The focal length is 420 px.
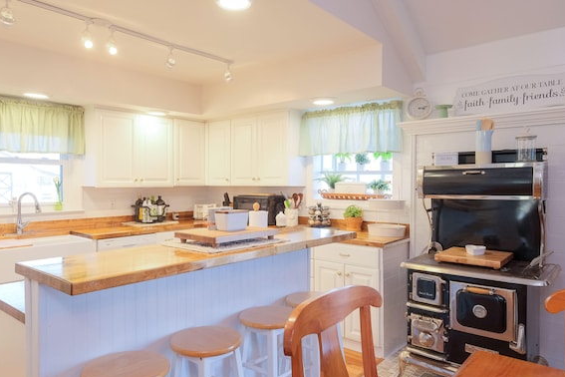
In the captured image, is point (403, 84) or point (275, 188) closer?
point (403, 84)

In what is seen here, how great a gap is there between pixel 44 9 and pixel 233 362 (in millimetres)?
2308

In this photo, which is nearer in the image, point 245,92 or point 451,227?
point 451,227

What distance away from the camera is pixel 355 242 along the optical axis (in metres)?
3.31

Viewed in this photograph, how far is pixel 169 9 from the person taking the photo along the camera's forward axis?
255 centimetres

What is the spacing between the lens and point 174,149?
447cm

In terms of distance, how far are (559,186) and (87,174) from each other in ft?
12.7

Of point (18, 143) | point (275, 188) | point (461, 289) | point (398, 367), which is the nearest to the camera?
point (461, 289)

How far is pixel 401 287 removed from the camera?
3429 millimetres

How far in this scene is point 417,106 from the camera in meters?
3.45

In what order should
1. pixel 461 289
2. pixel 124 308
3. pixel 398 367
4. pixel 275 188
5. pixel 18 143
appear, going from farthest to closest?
pixel 275 188 → pixel 18 143 → pixel 398 367 → pixel 461 289 → pixel 124 308

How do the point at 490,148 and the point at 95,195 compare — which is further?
the point at 95,195

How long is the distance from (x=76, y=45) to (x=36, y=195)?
59.4 inches

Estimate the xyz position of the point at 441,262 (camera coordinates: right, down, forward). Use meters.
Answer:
(1.02, 0.48, 2.71)

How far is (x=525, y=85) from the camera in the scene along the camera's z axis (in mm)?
3007

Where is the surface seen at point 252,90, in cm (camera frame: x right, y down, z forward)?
(-28, -90, 391)

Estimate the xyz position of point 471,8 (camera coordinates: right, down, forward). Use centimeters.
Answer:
(129, -123, 292)

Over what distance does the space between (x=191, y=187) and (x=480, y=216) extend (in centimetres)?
324

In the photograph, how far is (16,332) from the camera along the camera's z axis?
1591 millimetres

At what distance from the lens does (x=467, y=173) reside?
2654mm

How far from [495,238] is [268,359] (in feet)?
6.12

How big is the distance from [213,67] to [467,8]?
6.69ft

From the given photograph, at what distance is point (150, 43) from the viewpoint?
312 centimetres
